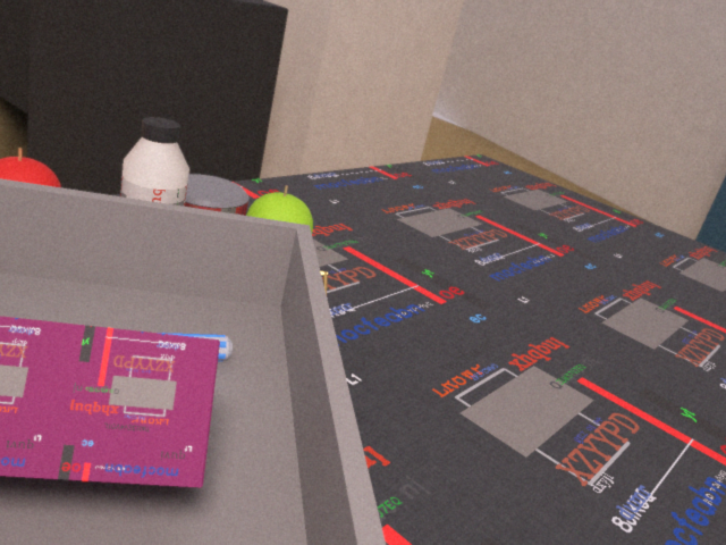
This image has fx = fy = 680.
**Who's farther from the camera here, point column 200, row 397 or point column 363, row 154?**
Point column 363, row 154

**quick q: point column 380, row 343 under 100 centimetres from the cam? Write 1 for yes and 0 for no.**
1

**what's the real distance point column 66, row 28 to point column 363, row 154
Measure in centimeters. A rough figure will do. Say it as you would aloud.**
One hundred forty-eight centimetres

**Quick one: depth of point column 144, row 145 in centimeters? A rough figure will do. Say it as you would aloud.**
Fifty-five centimetres

